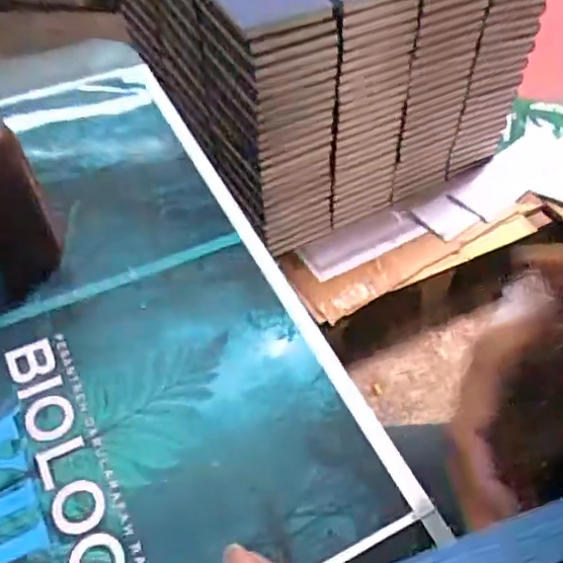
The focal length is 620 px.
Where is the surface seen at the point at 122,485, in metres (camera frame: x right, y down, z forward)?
(-0.080, 0.105, 0.322)

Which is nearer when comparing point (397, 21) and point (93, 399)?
point (93, 399)

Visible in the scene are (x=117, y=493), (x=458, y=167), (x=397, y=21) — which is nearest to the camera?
(x=117, y=493)

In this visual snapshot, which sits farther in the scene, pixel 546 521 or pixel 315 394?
pixel 315 394

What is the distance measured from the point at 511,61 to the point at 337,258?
0.535m

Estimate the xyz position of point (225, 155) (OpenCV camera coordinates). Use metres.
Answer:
(-0.092, -0.214, 1.107)

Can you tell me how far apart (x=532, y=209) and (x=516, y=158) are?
20.3 cm

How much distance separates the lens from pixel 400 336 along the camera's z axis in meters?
1.259

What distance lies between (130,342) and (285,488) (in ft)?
0.426

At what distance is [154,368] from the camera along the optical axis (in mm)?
365

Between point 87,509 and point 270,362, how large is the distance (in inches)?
4.82

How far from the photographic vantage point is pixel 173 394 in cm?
35.5

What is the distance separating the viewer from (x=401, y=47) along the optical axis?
1.072 m

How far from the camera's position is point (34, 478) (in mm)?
330

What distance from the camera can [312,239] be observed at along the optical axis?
4.320ft

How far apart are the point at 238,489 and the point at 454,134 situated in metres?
1.145

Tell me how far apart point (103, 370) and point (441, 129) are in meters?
1.074

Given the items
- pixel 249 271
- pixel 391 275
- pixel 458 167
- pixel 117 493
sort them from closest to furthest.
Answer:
pixel 117 493
pixel 249 271
pixel 391 275
pixel 458 167

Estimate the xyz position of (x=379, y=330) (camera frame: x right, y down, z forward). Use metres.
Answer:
(0.199, 0.100, 1.232)

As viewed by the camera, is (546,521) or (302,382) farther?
(302,382)

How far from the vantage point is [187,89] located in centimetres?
105.3

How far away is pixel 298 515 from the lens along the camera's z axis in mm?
307

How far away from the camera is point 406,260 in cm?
125.9
